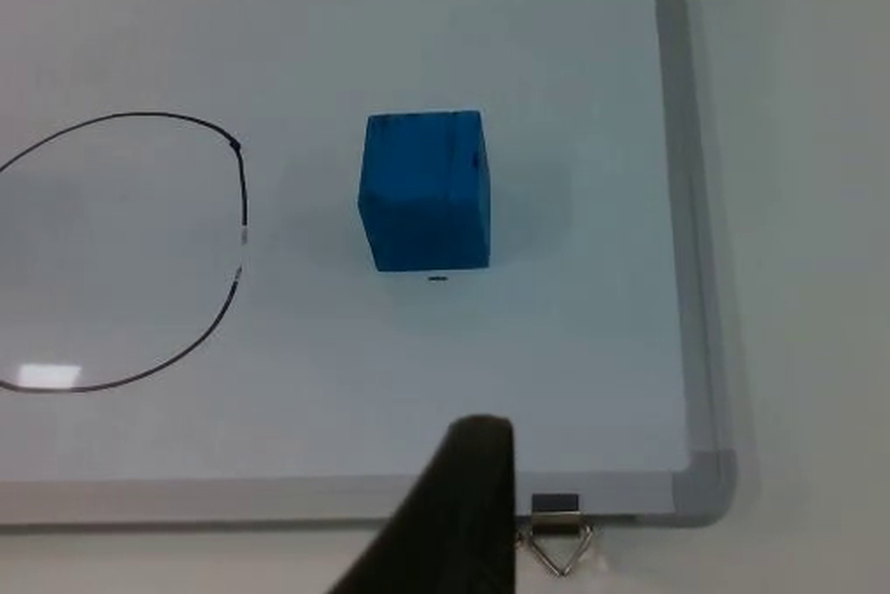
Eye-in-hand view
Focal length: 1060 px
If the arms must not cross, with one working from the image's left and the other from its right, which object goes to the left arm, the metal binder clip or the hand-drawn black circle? the hand-drawn black circle
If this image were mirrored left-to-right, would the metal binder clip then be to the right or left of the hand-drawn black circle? left
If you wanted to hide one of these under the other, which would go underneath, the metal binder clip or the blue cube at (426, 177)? the metal binder clip
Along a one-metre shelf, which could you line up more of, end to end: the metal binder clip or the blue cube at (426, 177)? the metal binder clip
